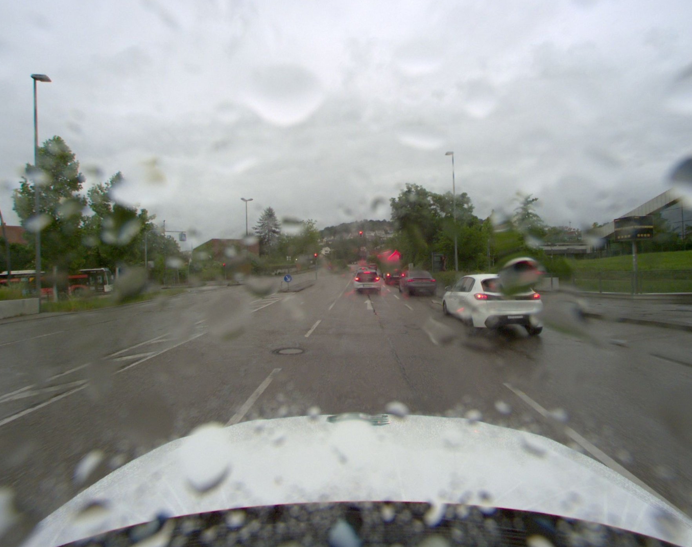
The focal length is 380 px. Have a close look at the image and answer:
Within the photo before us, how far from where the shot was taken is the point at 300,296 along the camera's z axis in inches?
881

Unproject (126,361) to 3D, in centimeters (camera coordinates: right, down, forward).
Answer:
(-392, 154, 686)

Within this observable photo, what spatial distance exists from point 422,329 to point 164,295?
21361 mm

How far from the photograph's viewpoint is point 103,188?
2485cm

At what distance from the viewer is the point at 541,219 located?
44.3 meters

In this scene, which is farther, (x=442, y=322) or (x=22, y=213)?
(x=22, y=213)

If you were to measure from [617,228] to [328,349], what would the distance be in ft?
53.4

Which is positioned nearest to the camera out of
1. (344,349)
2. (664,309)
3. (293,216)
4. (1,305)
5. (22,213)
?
(344,349)

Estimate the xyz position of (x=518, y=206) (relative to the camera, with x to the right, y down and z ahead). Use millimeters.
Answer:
(20141, -7692, 44005)

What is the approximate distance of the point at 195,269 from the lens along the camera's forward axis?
67.8 metres

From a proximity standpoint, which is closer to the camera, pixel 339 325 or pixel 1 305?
pixel 339 325

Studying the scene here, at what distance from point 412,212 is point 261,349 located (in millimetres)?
36082

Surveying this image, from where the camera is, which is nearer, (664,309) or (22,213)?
(664,309)

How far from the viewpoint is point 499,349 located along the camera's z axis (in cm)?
819

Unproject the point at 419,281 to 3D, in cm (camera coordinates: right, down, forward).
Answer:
(425, 45, 2182)

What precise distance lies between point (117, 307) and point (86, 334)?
10.1 metres

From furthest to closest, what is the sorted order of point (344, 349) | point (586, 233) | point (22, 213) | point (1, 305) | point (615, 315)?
point (586, 233), point (22, 213), point (1, 305), point (615, 315), point (344, 349)

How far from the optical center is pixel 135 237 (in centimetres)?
2425

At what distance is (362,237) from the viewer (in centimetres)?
5928

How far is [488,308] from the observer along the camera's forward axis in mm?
8418

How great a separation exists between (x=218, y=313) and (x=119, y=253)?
46.0 ft

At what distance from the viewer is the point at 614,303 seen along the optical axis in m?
14.1

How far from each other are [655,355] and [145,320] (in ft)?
45.9
